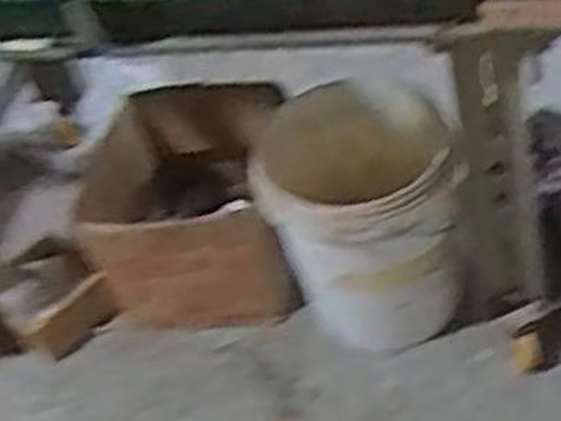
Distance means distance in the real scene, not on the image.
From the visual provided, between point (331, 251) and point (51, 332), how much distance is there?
0.558m

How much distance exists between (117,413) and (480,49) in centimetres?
88.4

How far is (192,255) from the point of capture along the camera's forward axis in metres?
1.688

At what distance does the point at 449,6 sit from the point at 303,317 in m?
0.687

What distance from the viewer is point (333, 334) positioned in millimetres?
1685

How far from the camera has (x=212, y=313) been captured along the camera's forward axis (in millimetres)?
1765

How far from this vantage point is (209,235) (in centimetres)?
165.7

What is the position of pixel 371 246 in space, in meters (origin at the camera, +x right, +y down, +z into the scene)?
(0.135, 0.053, 1.487)

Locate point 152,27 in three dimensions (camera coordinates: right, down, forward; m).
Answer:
(-0.142, -0.212, 1.258)

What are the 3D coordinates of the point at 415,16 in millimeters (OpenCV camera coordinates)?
(168, -240, 1244)

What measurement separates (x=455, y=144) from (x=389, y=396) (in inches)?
17.94

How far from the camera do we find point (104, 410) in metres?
1.706

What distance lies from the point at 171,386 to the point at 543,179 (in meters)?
0.721

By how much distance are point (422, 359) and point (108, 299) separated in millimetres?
540

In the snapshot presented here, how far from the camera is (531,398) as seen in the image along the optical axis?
1535 millimetres

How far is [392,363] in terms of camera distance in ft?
5.436

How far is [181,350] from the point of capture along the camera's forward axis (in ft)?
5.777

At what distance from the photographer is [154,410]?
1.696 metres
